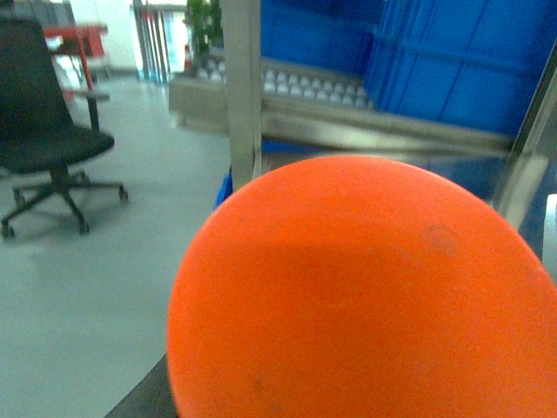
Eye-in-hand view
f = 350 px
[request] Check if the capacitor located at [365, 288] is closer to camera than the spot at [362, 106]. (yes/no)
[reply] Yes.
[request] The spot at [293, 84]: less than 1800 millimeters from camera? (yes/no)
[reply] Yes.
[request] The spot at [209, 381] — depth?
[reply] 60 millimeters.
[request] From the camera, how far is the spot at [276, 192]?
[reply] 76 millimeters.
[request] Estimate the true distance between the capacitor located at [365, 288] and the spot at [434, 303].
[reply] 12 millimeters.
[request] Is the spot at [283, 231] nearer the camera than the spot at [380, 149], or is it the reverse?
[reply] The spot at [283, 231].
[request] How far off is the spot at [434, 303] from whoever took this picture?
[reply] 61 millimeters.
